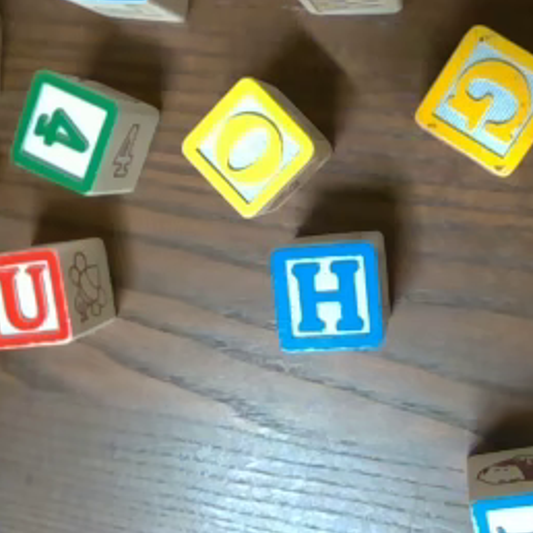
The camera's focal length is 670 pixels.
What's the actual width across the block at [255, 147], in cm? 3.3 cm
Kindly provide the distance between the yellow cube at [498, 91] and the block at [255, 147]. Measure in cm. 6.8 cm
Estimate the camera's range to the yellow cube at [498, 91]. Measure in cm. 17.5 cm
